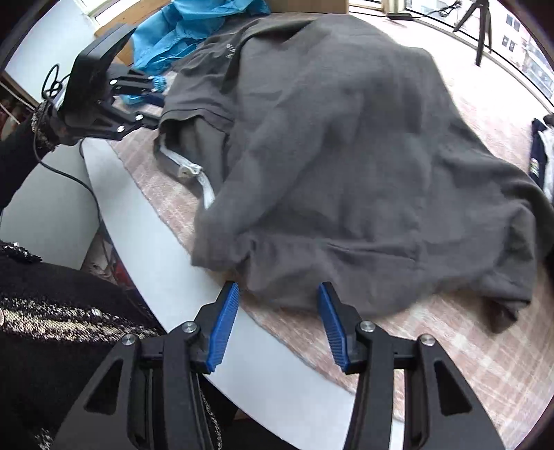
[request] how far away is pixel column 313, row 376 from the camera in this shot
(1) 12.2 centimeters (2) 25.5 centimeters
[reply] 1
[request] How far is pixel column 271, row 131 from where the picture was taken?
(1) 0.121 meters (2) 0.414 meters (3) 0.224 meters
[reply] 1
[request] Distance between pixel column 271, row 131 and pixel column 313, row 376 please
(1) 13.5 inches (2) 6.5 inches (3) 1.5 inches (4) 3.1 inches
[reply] 2
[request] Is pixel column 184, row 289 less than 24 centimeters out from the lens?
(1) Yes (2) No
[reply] 1
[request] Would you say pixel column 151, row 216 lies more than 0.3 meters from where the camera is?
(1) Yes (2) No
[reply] 2
